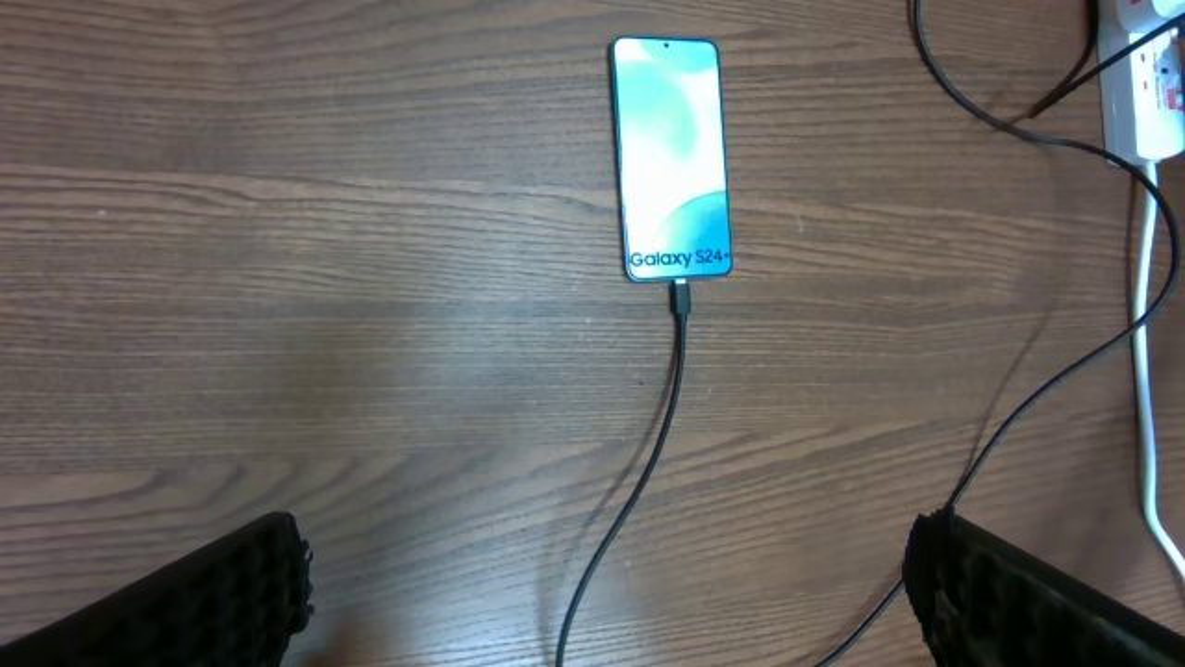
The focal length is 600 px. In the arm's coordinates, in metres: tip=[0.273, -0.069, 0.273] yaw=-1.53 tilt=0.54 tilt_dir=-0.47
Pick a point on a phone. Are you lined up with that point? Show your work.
Phone: at (669, 91)
Spot straight below the gripper: (460, 391)
Offset right in the image ≈ 0.130 m
Offset up in the image ≈ 0.196 m
Image right, in the arm's axes = (cos(yaw), sin(yaw)) = (cos(-1.53), sin(-1.53)) = (0.041, -0.999)
Image up, in the arm's axes = (-sin(yaw), cos(yaw)) = (0.999, 0.041)
Move = offset right * image right + offset up * image up = 0.130 * (0.041, -0.999) + 0.196 * (0.999, 0.041) = (0.201, -0.122) m
New position = tip + move = (0.273, -0.069) + (0.201, -0.122) = (0.474, -0.191) m
Length of the move = sqrt(0.201^2 + (-0.122)^2) = 0.235 m
Lined up (within 0.02 m)? 0.235 >= 0.02, so no
